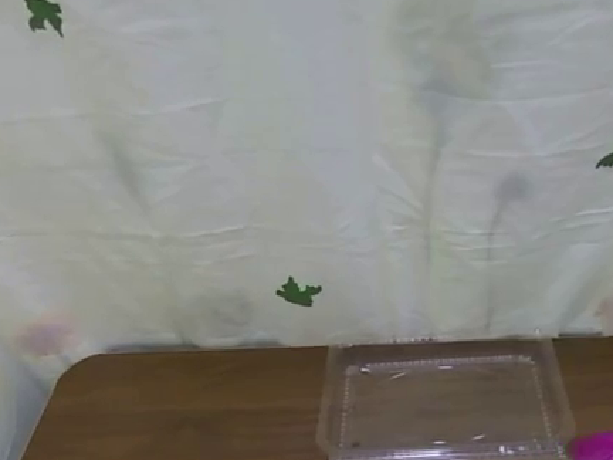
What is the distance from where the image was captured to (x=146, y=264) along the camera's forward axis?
0.690 meters

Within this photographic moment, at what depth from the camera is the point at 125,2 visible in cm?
49.9

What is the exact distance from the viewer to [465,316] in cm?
68.0

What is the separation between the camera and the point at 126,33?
0.515 m

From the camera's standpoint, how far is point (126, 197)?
62.1 centimetres

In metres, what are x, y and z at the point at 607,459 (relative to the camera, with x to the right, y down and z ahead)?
(0.213, 0.181, 0.445)

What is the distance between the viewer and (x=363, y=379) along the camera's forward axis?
2.247 feet

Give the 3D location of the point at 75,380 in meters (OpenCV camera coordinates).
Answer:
(-0.249, 0.183, 0.769)

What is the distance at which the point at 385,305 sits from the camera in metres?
0.697

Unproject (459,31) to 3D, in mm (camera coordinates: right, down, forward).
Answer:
(105, -150, 471)

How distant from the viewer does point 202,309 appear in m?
0.732

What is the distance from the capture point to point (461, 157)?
1.781 feet
